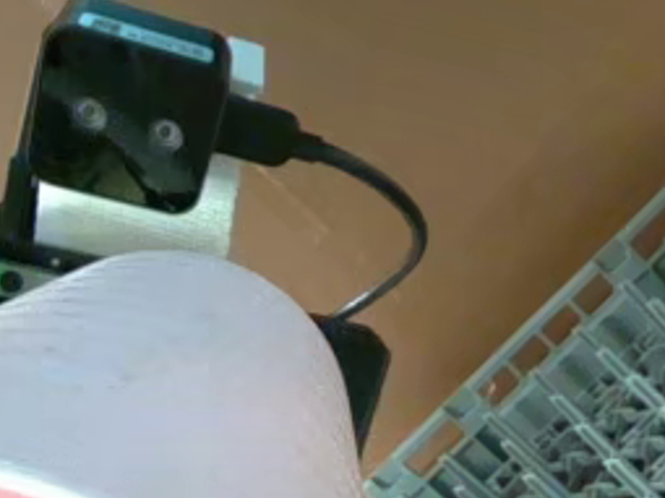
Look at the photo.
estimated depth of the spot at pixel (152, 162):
9 inches
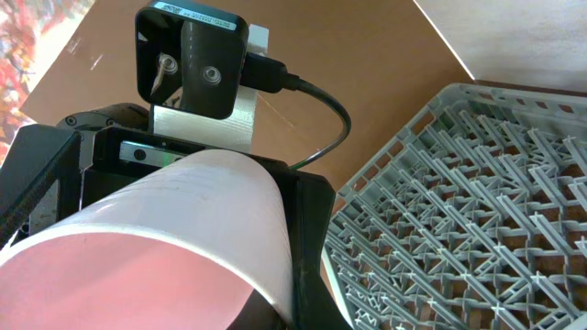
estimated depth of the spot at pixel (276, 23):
27 inches
